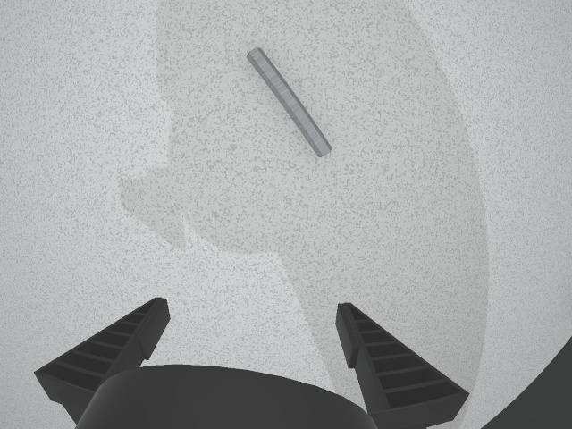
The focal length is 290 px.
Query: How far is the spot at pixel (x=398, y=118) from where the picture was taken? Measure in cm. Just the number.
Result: 12.9
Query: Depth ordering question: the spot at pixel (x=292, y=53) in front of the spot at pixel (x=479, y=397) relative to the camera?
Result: Yes
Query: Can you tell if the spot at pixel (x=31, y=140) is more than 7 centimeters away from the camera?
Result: Yes
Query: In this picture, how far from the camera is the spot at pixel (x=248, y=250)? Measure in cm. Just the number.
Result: 14.4
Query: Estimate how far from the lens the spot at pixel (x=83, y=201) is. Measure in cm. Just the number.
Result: 13.1
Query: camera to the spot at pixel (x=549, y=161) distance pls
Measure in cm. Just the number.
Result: 14.0
